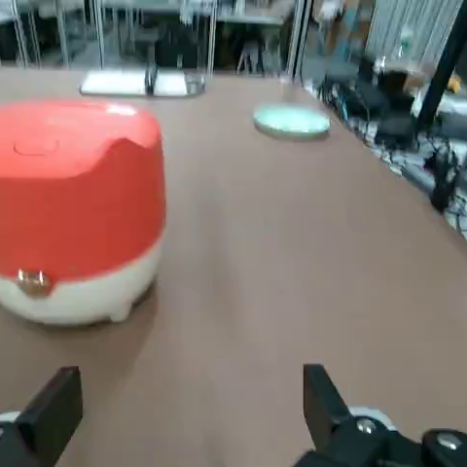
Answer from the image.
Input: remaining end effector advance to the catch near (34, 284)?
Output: 14.1 cm
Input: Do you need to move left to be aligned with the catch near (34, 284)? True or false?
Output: True
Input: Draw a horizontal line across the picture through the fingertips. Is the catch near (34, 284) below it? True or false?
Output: False
